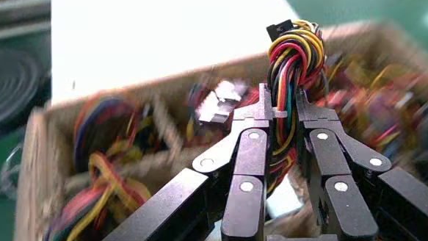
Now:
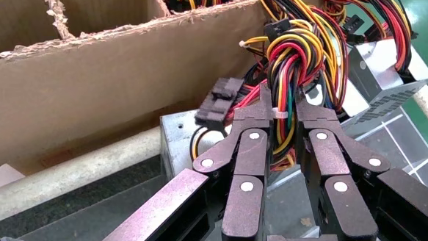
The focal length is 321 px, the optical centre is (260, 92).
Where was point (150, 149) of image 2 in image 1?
out of view
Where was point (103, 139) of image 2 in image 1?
out of view
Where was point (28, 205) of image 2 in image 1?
out of view
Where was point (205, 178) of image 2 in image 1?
on the gripper
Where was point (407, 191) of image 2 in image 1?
on the gripper
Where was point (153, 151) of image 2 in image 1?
out of view
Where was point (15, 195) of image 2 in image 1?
out of view
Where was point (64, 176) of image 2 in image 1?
out of view
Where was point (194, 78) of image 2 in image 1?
out of view
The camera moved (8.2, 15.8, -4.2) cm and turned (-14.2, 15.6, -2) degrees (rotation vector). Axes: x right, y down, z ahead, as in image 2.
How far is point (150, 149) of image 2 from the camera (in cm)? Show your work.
In image 1: out of view, so can't triangulate
Depth ~ 32.7 cm
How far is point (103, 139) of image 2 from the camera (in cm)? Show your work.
In image 1: out of view, so can't triangulate
Depth ~ 36.1 cm
